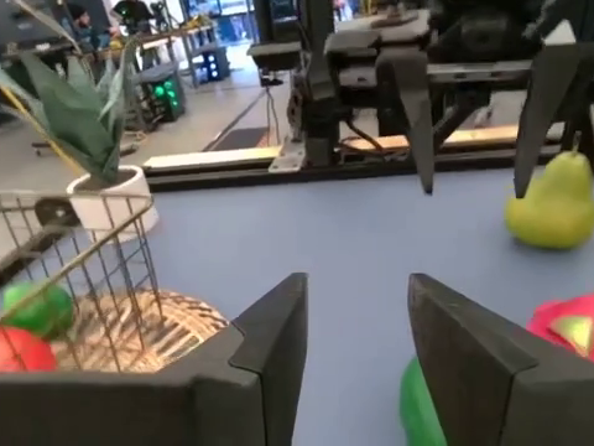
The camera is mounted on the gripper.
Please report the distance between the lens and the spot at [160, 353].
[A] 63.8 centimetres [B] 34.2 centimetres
[B]
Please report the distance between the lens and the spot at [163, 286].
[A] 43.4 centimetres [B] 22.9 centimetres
[A]
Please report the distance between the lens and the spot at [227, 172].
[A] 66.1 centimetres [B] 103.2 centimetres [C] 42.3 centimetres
[A]
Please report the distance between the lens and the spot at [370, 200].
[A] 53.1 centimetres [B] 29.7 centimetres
[A]
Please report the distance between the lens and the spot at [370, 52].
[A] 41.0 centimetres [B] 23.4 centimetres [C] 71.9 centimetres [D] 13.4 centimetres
[B]
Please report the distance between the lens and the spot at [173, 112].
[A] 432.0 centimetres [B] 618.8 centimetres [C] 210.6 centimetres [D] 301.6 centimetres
[A]
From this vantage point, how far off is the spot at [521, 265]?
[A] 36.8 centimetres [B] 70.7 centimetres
[A]
